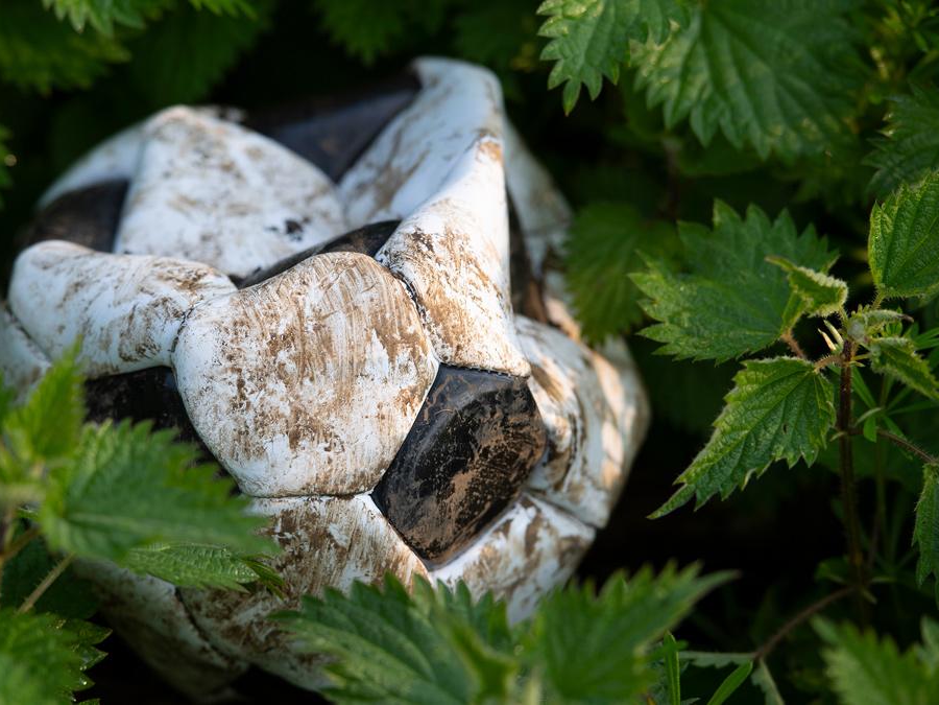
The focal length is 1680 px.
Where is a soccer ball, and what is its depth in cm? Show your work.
Location: (335, 350)
Endpoints: (65, 174), (600, 525)
Apparent size = sqrt((600 - 65)**2 + (525 - 174)**2) = 640 px
Actual size ~ 21.5 cm
Depth = focal length * actual size / apparent size = 1680 * 21.5 / 640 = 56.4 cm
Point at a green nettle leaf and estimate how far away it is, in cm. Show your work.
Location: (141, 496)
Endpoints: (48, 486), (261, 521)
Apparent size = sqrt((261 - 48)**2 + (521 - 486)**2) = 216 px
Actual size ~ 5.9 cm
Depth = focal length * actual size / apparent size = 1680 * 5.9 / 216 = 45.9 cm
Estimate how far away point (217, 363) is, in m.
0.521
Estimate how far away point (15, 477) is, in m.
0.454
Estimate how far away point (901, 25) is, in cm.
63.6
